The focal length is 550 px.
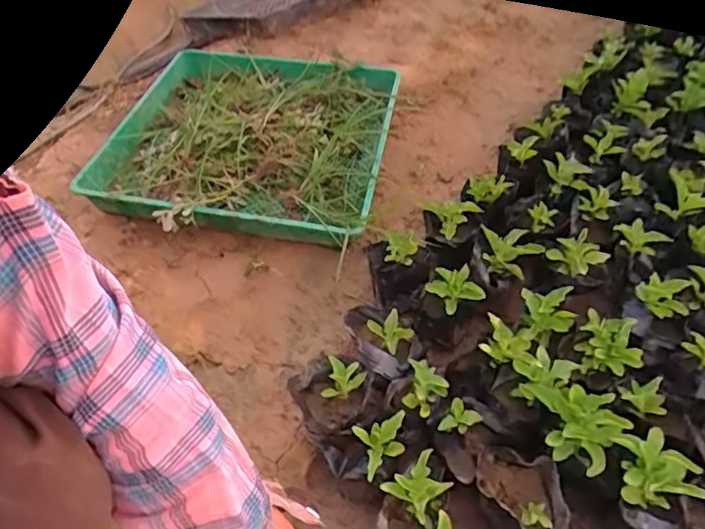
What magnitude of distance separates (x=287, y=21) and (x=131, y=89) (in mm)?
359

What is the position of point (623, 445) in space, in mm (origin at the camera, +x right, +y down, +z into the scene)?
(229, 153, 466)

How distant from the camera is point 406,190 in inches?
33.37

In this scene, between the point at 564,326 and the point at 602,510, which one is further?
the point at 564,326

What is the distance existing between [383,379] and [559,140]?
0.449 metres

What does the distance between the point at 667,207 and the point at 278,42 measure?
85.9 cm

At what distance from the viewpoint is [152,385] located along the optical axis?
32.5cm

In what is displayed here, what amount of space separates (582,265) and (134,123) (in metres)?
0.685

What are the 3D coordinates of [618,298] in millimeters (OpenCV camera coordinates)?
(305, 38, 630)

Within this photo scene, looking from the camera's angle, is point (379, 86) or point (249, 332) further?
point (379, 86)

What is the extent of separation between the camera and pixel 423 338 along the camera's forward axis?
635mm

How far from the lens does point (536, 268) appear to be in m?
0.641

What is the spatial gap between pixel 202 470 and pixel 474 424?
28.1 cm

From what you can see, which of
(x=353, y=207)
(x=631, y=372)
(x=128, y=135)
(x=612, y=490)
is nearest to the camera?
(x=612, y=490)

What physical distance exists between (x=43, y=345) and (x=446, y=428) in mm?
358

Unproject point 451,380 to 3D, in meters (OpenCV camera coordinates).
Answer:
(0.097, 0.115, 0.541)

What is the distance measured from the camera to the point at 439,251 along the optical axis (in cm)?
68.2

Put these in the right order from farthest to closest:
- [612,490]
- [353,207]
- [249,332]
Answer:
[353,207], [249,332], [612,490]

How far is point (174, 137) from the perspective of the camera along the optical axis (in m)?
0.875

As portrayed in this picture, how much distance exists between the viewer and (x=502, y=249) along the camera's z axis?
64.8 cm

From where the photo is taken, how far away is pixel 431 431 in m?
0.522

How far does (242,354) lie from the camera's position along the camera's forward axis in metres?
0.659

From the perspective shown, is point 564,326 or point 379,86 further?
point 379,86
